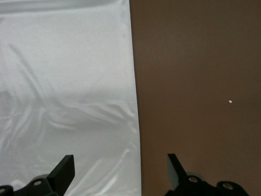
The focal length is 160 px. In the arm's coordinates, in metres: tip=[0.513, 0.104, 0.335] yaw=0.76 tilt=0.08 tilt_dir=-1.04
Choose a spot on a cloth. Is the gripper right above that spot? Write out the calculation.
Cloth: at (65, 82)
Going straight down, the gripper lands at: (129, 96)
Offset right in the picture ~ -0.197 m
Offset up in the picture ~ 0.049 m
Picture right, in the arm's axes = (cos(yaw), sin(yaw)) = (cos(0.76), sin(0.76)) = (0.725, 0.689)
Picture up, in the arm's axes = (-sin(yaw), cos(yaw)) = (-0.689, 0.725)
Move = offset right * picture right + offset up * picture up = -0.197 * (0.725, 0.689) + 0.049 * (-0.689, 0.725) = (-0.177, -0.100) m
New position = tip + move = (0.513, 0.104) + (-0.177, -0.100) = (0.336, 0.004) m
Length of the move = sqrt((-0.177)**2 + (-0.100)**2) = 0.203 m
Lined up (within 0.02 m)? 0.203 >= 0.02, so no
